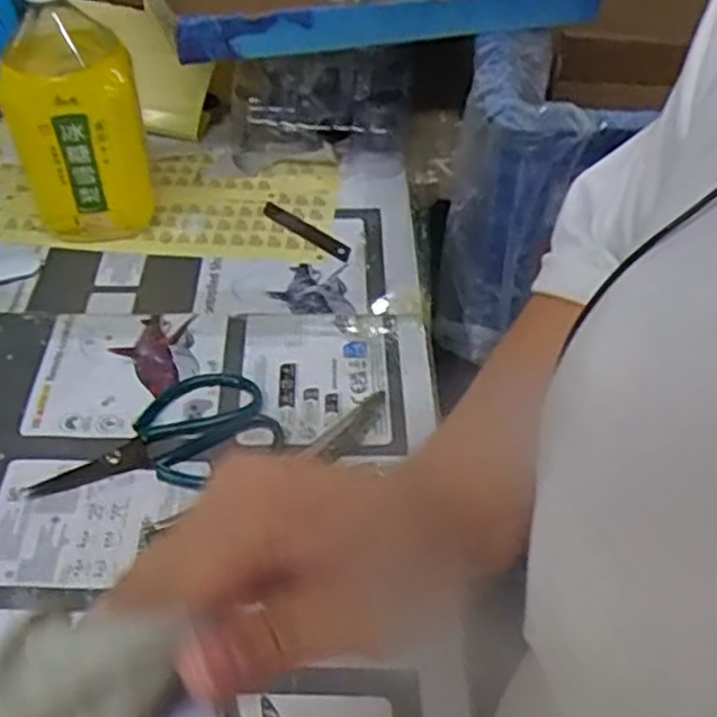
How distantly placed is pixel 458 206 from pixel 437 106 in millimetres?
149

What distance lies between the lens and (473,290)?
0.706m

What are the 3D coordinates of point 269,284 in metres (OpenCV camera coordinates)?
(-0.070, -0.057, 0.607)

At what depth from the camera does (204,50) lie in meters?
0.585

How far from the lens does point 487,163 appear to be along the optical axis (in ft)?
2.015

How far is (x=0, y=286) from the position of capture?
1.953ft

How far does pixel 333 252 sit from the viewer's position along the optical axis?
63.4cm

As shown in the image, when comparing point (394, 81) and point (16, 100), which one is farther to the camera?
point (394, 81)

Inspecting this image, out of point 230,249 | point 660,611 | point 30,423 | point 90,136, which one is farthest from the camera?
point 230,249

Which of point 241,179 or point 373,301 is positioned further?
point 241,179

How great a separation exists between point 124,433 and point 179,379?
0.059 metres

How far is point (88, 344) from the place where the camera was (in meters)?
0.555

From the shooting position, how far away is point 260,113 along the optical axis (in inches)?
26.77

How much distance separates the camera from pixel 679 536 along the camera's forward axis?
16.7cm

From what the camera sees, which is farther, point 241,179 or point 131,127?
point 241,179

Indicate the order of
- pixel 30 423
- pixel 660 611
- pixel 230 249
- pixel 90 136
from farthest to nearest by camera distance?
pixel 230 249 → pixel 90 136 → pixel 30 423 → pixel 660 611

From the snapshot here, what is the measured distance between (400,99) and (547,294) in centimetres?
39.6

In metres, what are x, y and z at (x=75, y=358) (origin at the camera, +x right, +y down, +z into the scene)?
(-0.203, 0.000, 0.546)

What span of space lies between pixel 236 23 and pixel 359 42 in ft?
0.370

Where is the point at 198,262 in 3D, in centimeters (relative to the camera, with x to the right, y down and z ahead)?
(-12.9, -7.7, 62.6)

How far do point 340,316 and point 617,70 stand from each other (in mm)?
588

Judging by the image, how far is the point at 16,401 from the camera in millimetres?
511

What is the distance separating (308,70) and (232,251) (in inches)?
6.53
